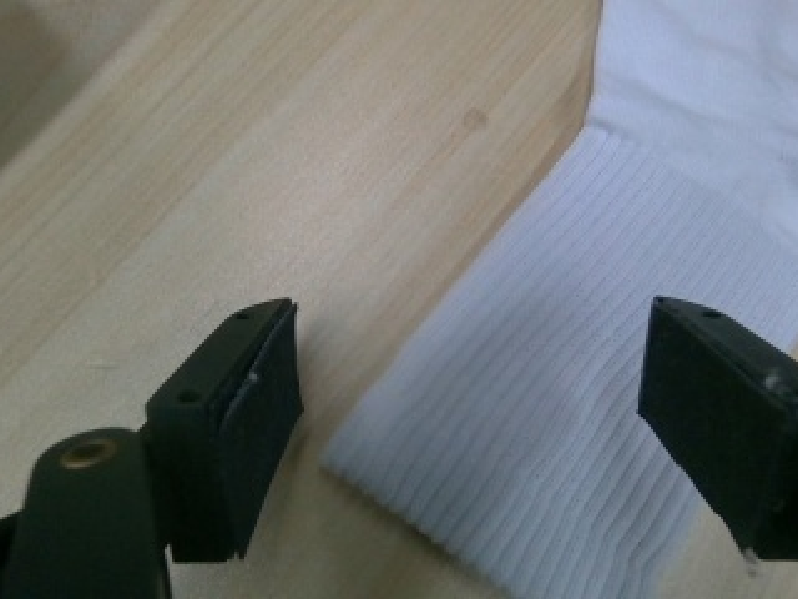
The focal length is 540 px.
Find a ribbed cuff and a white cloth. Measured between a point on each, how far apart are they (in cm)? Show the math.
Ribbed cuff: pixel (495, 443), depth ≈ 11.9 cm
White cloth: pixel (731, 190), depth ≈ 14.2 cm
Gap across the image ≈ 8.9 cm
Depth gap = 14.2 − 11.9 = 2.3 cm
Distance = √(gap across the image² + depth gap²) = √(8.9² + 2.3²) = 9.2 cm
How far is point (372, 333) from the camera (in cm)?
12.0
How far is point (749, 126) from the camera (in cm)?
14.7
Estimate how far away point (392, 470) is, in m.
0.115
